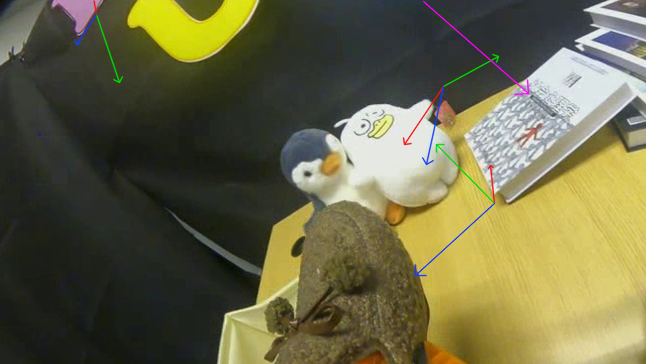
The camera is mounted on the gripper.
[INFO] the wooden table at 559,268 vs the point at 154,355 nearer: wooden table at 559,268
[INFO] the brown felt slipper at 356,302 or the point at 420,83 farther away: point at 420,83
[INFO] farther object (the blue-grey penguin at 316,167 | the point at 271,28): point at 271,28
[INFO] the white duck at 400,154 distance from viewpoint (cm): 45
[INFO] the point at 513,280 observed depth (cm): 31
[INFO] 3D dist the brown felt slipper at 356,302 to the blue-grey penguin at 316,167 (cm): 34
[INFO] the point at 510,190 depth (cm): 36
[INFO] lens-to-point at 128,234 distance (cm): 83
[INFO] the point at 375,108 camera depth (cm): 51
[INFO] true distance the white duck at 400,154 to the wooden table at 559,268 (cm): 27
